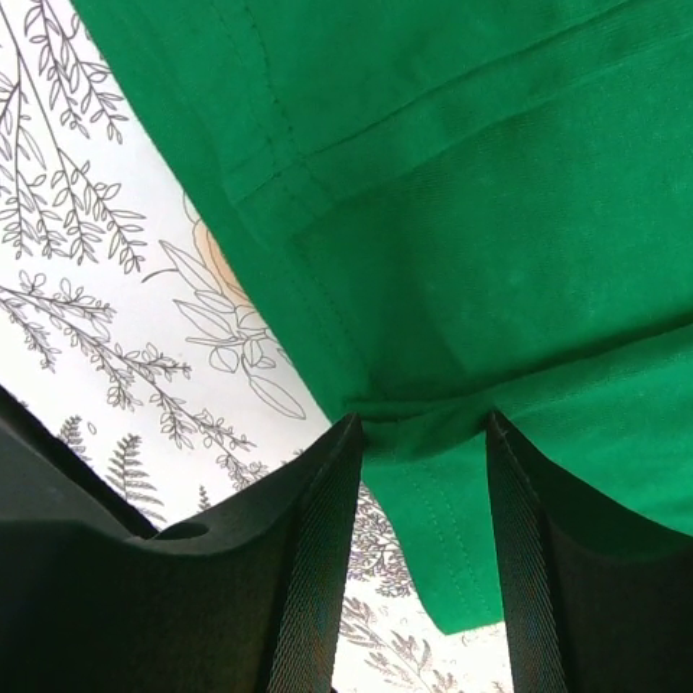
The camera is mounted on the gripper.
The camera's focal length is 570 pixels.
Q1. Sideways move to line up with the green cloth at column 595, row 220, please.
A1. Right: 3.8 cm.

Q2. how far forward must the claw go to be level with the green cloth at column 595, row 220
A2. About 2.2 cm.

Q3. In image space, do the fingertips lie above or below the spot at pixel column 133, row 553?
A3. Above.

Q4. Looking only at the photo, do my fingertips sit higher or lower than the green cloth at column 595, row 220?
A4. Lower.

